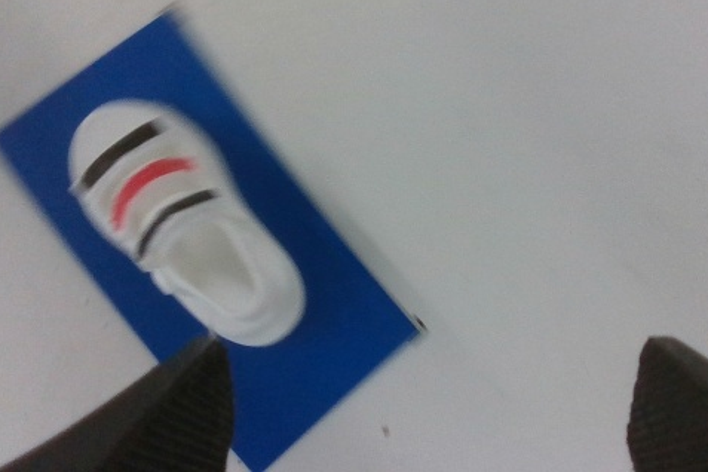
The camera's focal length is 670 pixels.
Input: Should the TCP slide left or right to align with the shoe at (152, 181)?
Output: Left, as far as I can tell.
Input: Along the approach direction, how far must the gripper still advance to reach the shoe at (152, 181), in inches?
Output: Approximately 6.2 inches.
